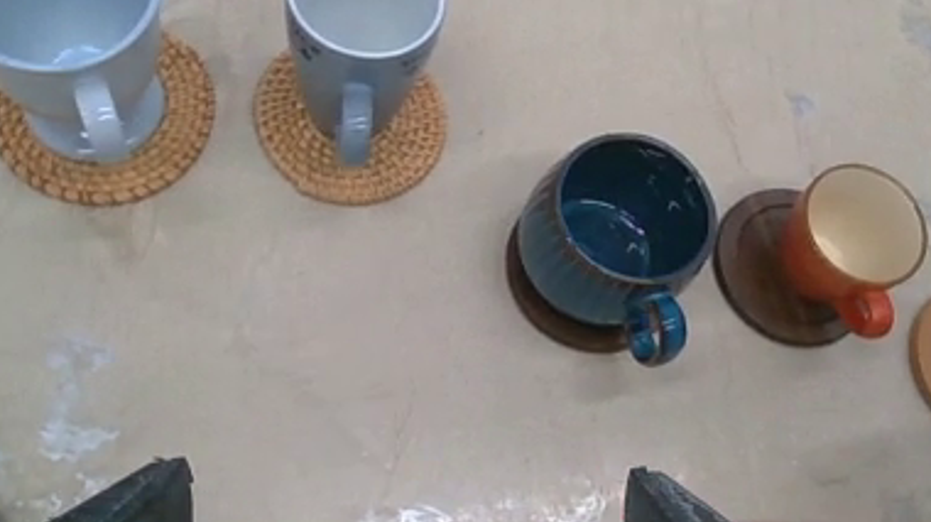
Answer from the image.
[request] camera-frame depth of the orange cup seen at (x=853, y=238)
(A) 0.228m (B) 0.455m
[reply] B
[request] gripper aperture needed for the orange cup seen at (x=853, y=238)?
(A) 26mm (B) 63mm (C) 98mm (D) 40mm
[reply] B
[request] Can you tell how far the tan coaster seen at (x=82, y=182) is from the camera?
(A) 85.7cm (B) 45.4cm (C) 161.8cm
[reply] B
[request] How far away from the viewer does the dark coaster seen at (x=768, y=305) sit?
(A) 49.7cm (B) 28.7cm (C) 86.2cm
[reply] A
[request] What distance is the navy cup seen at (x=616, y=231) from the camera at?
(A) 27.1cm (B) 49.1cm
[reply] B
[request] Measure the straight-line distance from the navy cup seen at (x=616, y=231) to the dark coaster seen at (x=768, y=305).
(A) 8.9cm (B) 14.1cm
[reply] A
